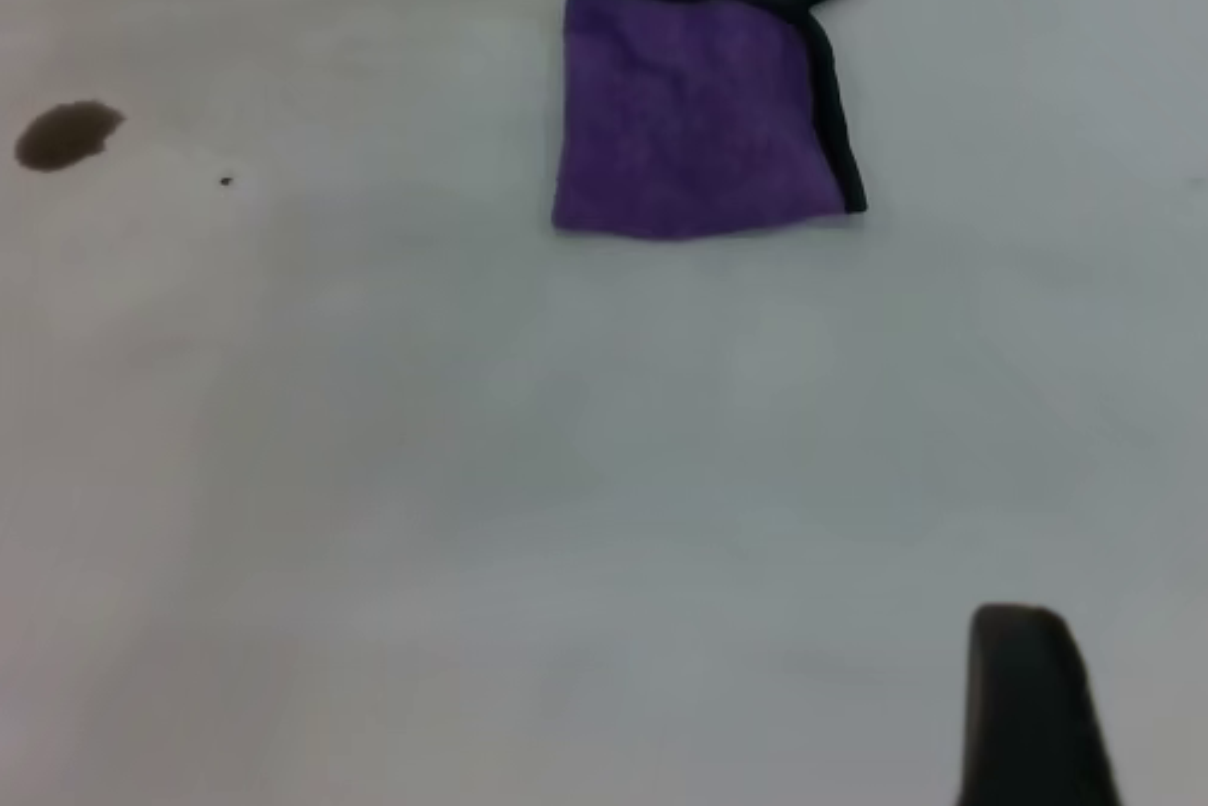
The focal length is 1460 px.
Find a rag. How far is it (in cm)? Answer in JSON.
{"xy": [701, 111], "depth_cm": 56.8}
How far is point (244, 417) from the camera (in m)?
0.513
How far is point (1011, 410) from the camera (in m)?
0.519
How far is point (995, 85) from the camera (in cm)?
58.7
